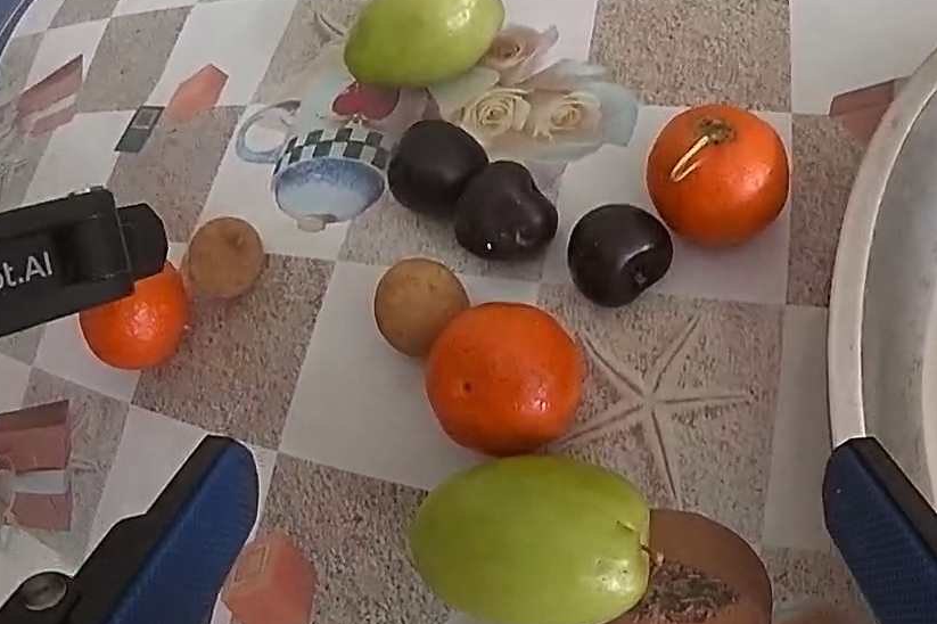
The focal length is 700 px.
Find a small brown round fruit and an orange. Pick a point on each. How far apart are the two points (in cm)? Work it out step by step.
Small brown round fruit: pixel (421, 293), depth ≈ 17.5 cm
Orange: pixel (503, 376), depth ≈ 15.3 cm
Offset in the image plane ≈ 2.7 cm
Depth offset = 17.5 - 15.3 = 2.2 cm
Straight-line distance = √(offset in the image plane² + depth offset²) = √(2.7² + 2.2²) = 3.5 cm
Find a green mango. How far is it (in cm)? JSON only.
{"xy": [523, 540], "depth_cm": 13.0}
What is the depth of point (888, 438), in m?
0.138
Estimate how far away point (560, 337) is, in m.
0.160
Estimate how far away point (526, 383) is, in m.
0.152
